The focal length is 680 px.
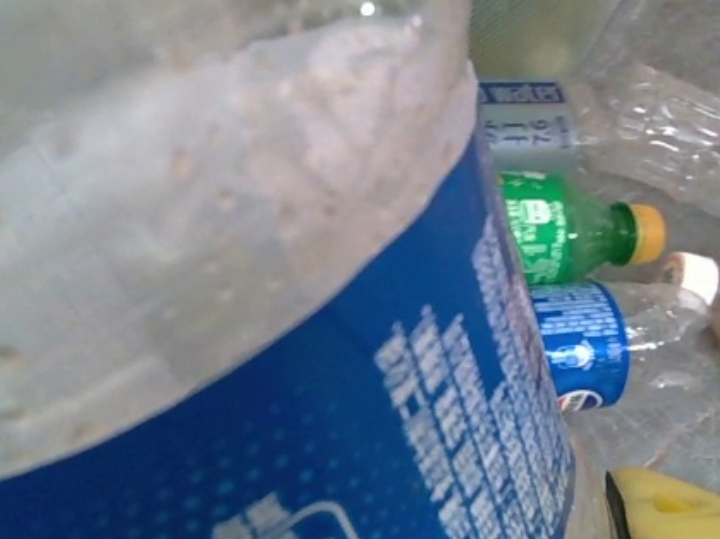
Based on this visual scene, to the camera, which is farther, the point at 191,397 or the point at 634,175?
the point at 634,175

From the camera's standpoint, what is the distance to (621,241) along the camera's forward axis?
32.0cm

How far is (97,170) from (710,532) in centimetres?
7.0

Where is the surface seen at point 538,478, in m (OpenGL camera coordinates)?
(0.017, -0.020, -0.066)

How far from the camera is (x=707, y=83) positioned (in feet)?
1.51

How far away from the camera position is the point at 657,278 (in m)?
0.34

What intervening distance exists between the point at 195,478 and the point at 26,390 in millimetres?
13

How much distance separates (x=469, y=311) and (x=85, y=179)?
0.03 m

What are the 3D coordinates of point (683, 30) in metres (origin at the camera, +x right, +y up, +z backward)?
(0.238, 0.177, -0.488)

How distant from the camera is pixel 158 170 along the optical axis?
2.01 inches

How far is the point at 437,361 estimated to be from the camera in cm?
5.7

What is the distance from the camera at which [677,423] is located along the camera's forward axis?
322 mm

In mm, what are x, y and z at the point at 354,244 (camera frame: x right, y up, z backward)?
(0, 2, -53)

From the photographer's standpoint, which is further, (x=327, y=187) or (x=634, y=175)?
(x=634, y=175)

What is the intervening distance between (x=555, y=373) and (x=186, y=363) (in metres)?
0.24

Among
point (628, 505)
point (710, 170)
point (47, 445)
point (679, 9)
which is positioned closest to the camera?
point (47, 445)

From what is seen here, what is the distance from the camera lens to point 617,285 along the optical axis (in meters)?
0.29

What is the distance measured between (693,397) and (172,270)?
0.34 meters

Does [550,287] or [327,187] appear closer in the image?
[327,187]

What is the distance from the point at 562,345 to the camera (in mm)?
269

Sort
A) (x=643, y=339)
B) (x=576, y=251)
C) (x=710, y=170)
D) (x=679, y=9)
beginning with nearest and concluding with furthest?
1. (x=643, y=339)
2. (x=576, y=251)
3. (x=710, y=170)
4. (x=679, y=9)

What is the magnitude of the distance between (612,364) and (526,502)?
0.737 ft

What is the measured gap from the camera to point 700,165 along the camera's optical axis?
0.35m
